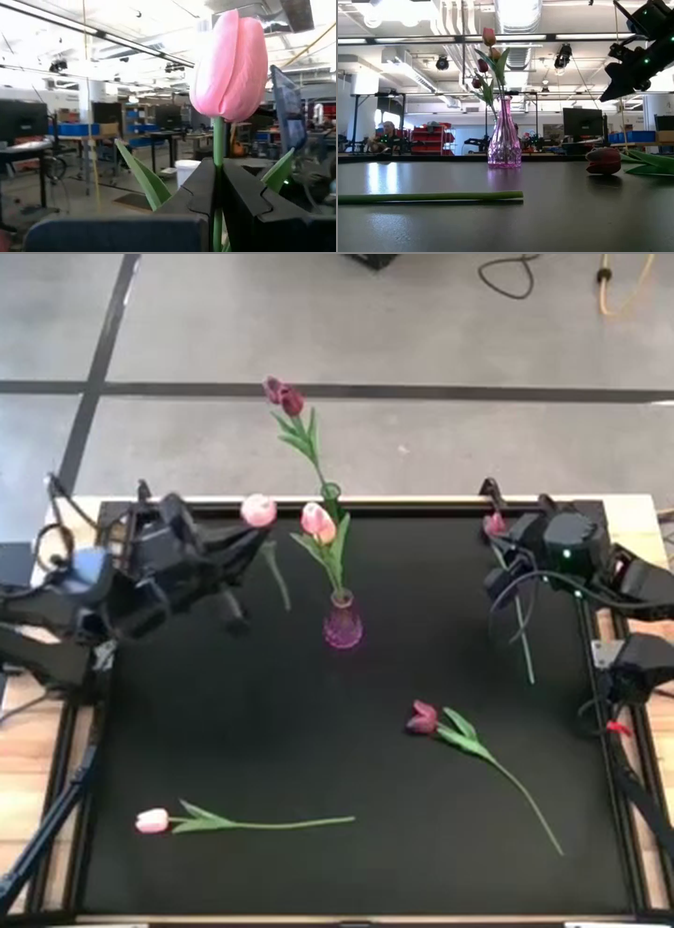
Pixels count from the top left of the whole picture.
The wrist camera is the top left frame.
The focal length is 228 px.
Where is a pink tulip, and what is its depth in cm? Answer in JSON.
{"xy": [229, 66], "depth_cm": 8.7}
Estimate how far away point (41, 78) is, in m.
5.233
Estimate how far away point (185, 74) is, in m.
5.579
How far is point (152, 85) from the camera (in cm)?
554.6
